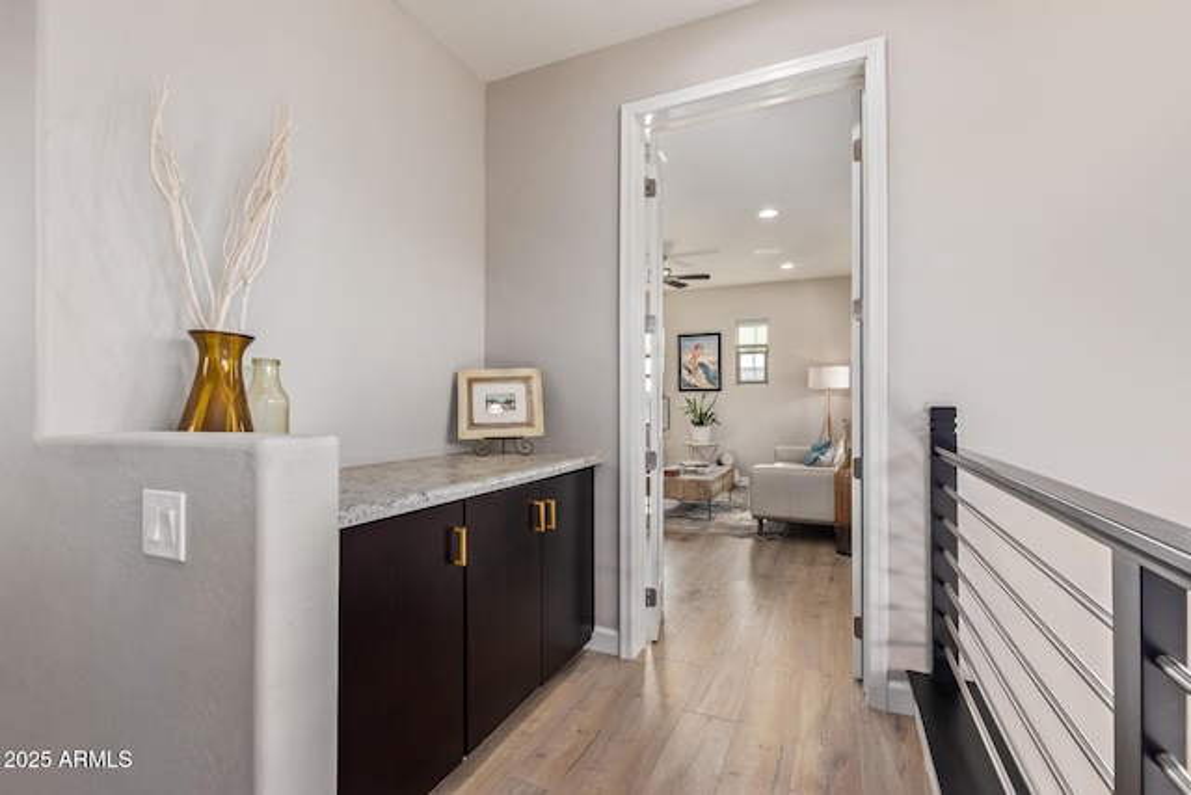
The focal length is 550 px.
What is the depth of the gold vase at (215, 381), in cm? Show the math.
Edges: (215, 330), (215, 432)
Real size ≈ 23.5 cm
Size in pixels = 432 - 330 = 102 px
Distance = focal length * real size / size in pixels = 550 * 23.5 / 102 = 126.7 cm
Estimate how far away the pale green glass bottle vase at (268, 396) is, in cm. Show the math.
Edges: (267, 357), (267, 433)
Real size ≈ 20.0 cm
Size in pixels = 433 - 357 = 76 px
Distance = focal length * real size / size in pixels = 550 * 20.0 / 76 = 144.7 cm
